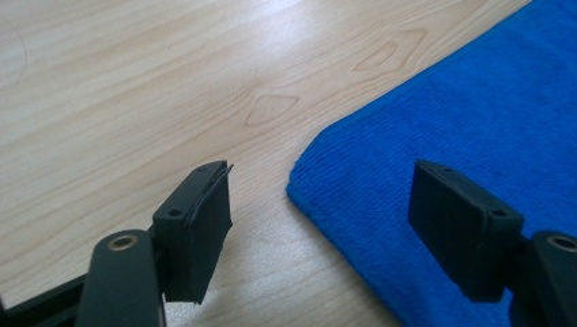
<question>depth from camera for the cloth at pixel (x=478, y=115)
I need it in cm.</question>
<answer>15.2 cm.</answer>
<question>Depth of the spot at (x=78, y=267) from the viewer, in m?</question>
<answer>0.110 m.</answer>
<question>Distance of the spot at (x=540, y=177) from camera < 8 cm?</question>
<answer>No.</answer>
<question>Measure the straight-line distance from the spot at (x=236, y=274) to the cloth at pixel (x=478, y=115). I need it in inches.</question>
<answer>5.6 in.</answer>
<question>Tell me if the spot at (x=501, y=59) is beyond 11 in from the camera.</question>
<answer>No.</answer>
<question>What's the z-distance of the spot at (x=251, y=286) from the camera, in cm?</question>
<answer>11.1 cm.</answer>
